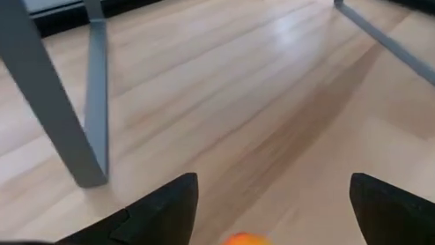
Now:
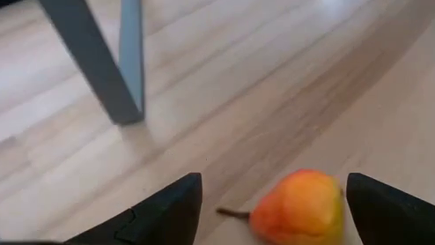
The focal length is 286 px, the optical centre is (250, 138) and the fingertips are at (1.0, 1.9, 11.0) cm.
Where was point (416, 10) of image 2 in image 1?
[343, 83]
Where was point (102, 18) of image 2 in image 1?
[68, 80]
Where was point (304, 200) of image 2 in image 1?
out of view
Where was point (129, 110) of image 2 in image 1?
[93, 173]
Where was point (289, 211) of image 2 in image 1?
out of view
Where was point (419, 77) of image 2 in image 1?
[342, 144]
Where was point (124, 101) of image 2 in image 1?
[89, 165]
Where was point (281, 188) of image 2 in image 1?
out of view
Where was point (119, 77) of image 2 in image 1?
[84, 140]
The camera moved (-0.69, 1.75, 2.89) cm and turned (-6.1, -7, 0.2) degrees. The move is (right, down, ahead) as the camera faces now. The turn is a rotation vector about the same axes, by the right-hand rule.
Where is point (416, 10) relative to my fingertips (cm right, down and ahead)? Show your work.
Same point in image 1: (343, 83)
Lens distortion: small
Without the rotation = (343, 83) rotated by (6.1, 7, -0.2) degrees = (386, 47)
Parallax in y = 47 - 10 = 37 px
Pixels from centre = 47 - 138 = -91 px
Depth = (focal length · move down - pixels from centre · move ahead) / parallax = (286 · 1.75 - (-91) · 2.89) / 37 = (500.5 - (-262.99)) / 37 = 763.49 / 37 = 20.6 cm
Right of the camera ≈ 12.1 cm
Down from the camera ≈ -9.4 cm
From the fingertips = (right, down, depth) - fingertips = (12.1, -9.4, 20.6) - (1.0, 1.9, 11.0) = (11.1, -11.3, 9.6) cm
Is that point where the fingertips would close? no
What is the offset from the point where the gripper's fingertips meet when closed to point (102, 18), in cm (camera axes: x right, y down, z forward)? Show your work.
Same point in image 1: (68, 80)
Lens distortion: small
Without the rotation = (68, 80) rotated by (6.1, 7, -0.2) degrees = (110, 53)
Parallax in y = 53 - 18 = 35 px
Pixels from centre = 53 - 138 = -85 px
Depth = (focal length · move down - pixels from centre · move ahead) / parallax = (286 · 1.75 - (-85) · 2.89) / 35 = (500.5 - (-245.65)) / 35 = 746.15 / 35 = 21.3 cm
Right of the camera ≈ -11.2 cm
Down from the camera ≈ -9.0 cm
From the fingertips = (right, down, depth) - fingertips = (-11.2, -9.0, 21.3) - (1.0, 1.9, 11.0) = (-12.2, -10.9, 10.3) cm
Is that point where the fingertips would close? no
